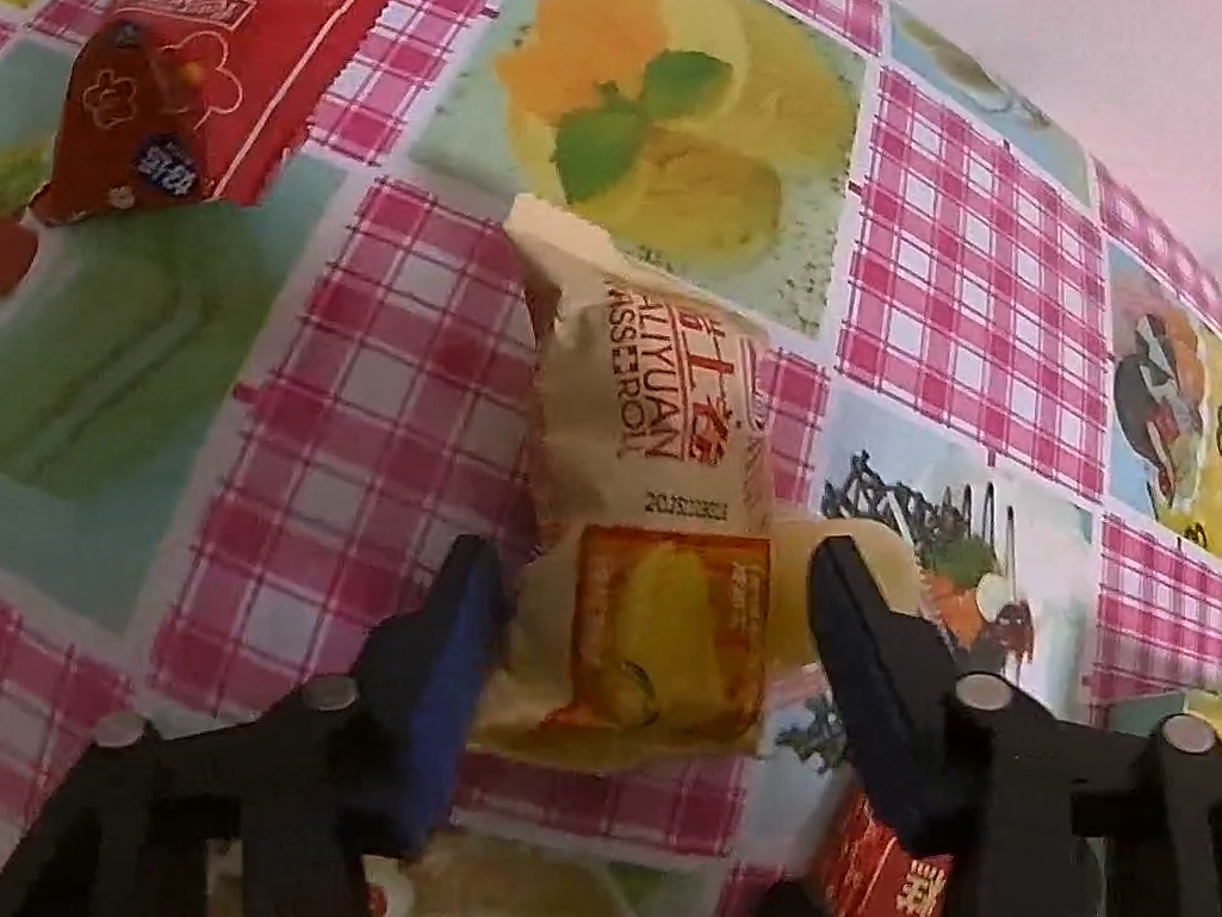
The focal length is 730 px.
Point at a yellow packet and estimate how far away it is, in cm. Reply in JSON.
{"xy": [634, 642], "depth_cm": 10.3}
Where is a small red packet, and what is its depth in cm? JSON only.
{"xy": [204, 76], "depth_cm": 9.4}
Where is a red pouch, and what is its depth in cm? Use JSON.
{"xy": [886, 900], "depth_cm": 12.7}
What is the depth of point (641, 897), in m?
0.12
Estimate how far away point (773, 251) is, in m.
0.19
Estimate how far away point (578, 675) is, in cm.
10.0
